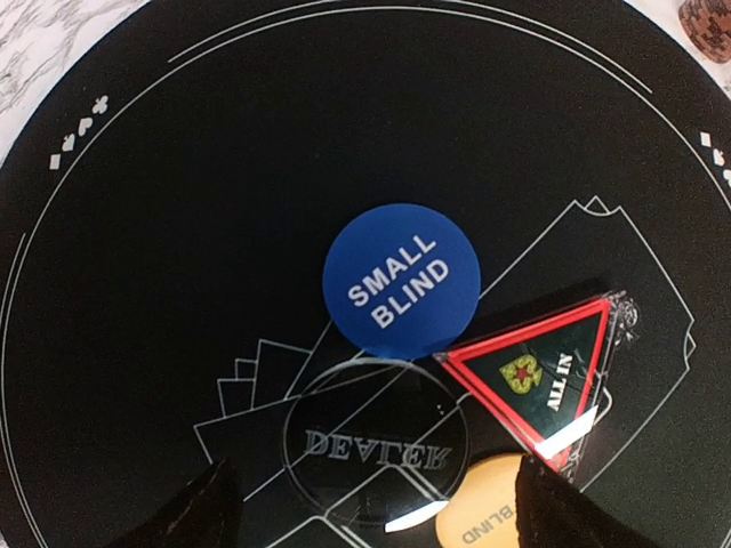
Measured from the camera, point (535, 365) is 4.6 inches away.
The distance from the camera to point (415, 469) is 4.7 inches.
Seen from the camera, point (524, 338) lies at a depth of 4.6 inches.
